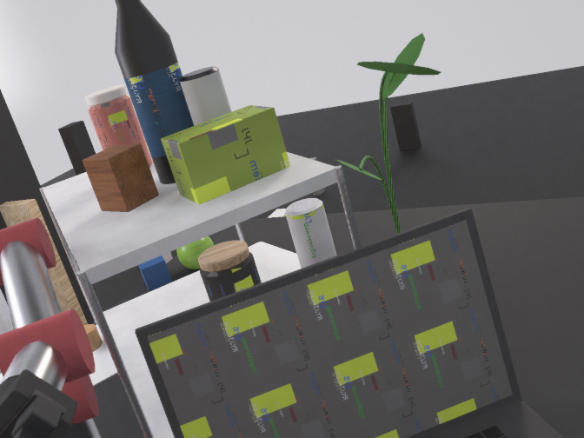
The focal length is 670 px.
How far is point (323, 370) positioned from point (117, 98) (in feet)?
1.77

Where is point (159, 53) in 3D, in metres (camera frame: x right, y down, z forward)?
(-0.170, -0.213, 0.859)

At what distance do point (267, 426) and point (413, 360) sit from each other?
0.16 meters

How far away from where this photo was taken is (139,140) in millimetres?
1014

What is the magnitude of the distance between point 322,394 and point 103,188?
0.39 meters

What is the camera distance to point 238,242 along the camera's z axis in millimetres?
998

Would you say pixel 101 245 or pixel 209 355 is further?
pixel 101 245

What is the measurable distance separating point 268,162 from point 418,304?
0.844 ft

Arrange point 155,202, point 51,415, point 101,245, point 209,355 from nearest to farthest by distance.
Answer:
point 51,415, point 209,355, point 101,245, point 155,202

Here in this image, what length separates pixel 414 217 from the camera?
128.8 cm

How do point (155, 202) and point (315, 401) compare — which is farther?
point (155, 202)

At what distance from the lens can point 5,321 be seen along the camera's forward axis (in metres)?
2.22

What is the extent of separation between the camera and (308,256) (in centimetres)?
114.2

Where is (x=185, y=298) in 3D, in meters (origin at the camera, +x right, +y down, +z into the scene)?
(-0.187, 0.140, 1.174)

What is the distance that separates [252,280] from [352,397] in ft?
1.07

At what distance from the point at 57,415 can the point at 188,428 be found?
257 mm

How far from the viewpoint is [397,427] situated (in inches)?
27.57

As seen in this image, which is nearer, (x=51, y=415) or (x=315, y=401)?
(x=51, y=415)

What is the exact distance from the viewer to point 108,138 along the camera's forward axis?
996 mm

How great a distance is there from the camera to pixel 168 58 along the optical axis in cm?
86.9

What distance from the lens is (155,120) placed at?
881 millimetres

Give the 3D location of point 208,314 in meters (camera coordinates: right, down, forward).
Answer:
(-0.080, 0.091, 0.640)

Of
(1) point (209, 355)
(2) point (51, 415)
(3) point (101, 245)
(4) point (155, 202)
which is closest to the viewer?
(2) point (51, 415)
